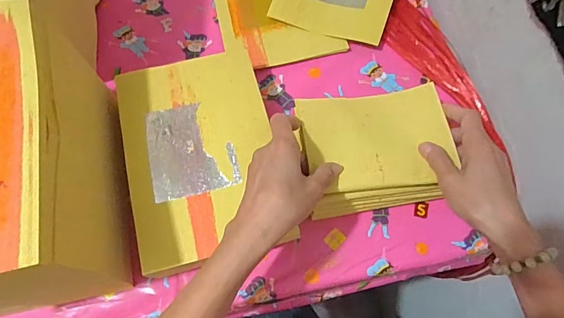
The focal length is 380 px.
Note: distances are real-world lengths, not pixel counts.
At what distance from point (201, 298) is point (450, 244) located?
0.290 metres

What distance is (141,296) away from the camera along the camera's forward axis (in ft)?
1.348

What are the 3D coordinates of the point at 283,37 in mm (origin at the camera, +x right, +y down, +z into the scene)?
(2, -167, 522)

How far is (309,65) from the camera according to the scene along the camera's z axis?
1.671 ft

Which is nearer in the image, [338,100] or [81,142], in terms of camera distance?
[81,142]

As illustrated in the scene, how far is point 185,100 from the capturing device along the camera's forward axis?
434 mm

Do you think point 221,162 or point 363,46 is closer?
point 221,162

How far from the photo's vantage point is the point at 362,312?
1.160 m

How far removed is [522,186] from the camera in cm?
45.4

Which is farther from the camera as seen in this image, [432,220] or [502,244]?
[432,220]

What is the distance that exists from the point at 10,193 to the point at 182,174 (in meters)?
0.161

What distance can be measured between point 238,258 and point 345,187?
148mm

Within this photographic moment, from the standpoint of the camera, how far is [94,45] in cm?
50.3

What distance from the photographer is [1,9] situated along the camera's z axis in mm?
319

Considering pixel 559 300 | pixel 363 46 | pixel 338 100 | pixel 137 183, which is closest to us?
pixel 559 300

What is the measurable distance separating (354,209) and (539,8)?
26.8cm

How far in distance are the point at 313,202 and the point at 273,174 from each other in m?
0.043

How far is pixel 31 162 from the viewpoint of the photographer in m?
0.274

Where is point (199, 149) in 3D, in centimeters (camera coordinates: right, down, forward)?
(-8.9, -1.1, 41.2)

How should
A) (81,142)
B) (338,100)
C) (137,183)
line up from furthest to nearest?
(338,100) > (137,183) > (81,142)

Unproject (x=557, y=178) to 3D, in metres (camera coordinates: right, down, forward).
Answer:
(0.289, 0.020, 0.402)

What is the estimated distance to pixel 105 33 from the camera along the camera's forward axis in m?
0.520

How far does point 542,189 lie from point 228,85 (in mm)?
370
